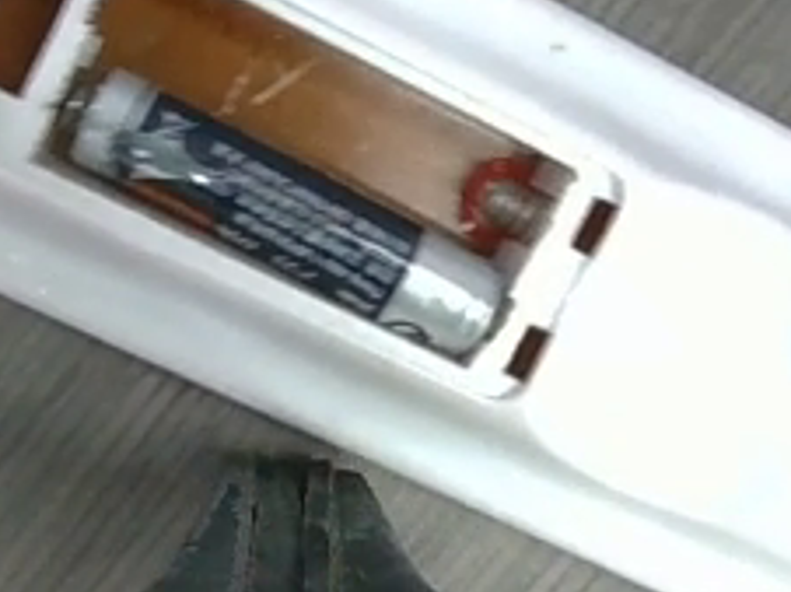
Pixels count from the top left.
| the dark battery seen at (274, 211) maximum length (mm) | 44 |
